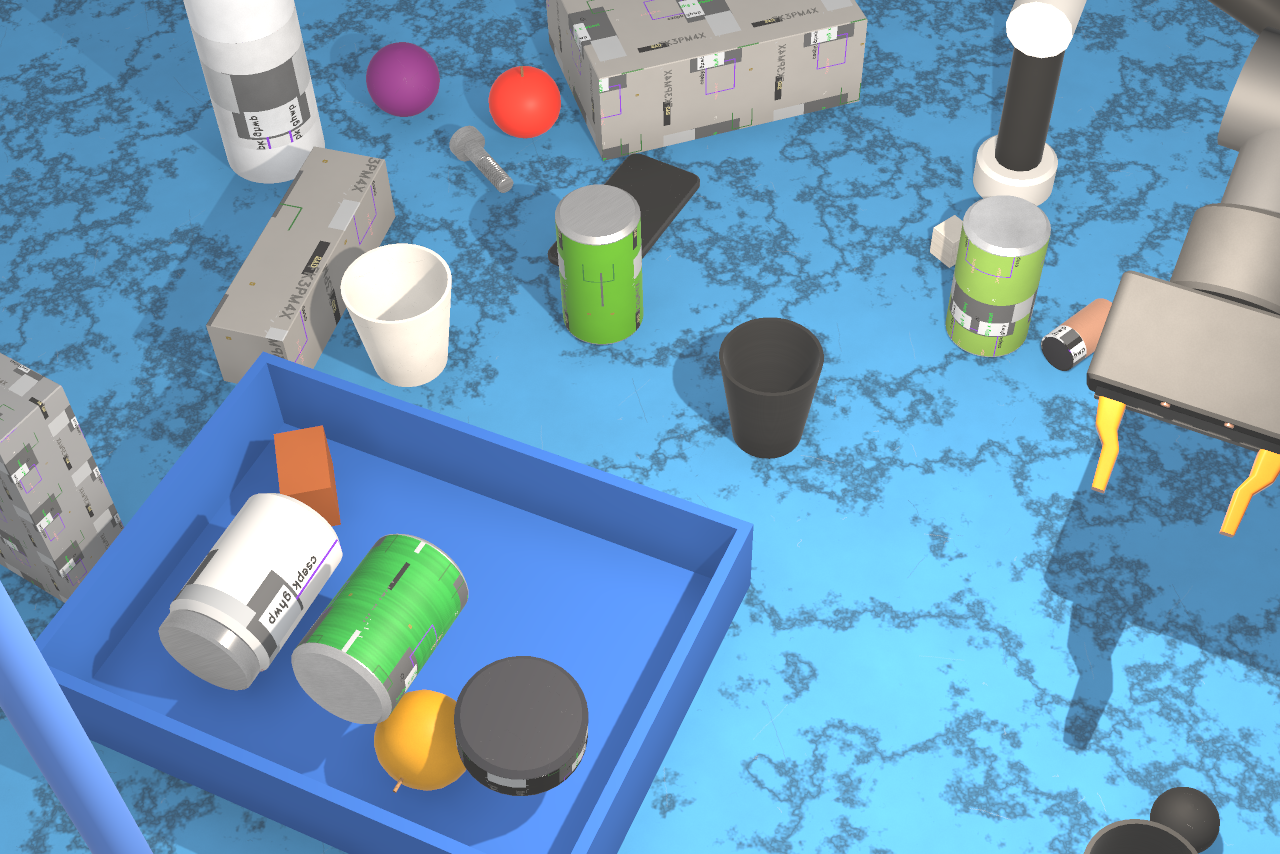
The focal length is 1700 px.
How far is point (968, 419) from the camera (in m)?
1.328
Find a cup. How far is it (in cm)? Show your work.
Location: (401, 296)
Edge pixels: (396, 244), (396, 385)
Size in the image = 385 − 244 = 141 px
Real size ≈ 11.1 cm
Distance = focal length × real size ÷ size in the image = 1700 × 11.1 ÷ 141 = 133.8 cm
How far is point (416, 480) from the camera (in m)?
1.298
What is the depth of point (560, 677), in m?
1.089
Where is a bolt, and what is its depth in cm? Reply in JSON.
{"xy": [474, 151], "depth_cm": 150.3}
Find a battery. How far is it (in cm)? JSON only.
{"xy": [1076, 336], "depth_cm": 133.7}
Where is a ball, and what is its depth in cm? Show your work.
Location: (1188, 815)
Edge pixels: (1160, 795), (1217, 834)
Size in the image = √((1217 − 1160)² + (834 − 795)²) = 69 px
Real size ≈ 4.1 cm
Distance = focal length × real size ÷ size in the image = 1700 × 4.1 ÷ 69 = 101.0 cm
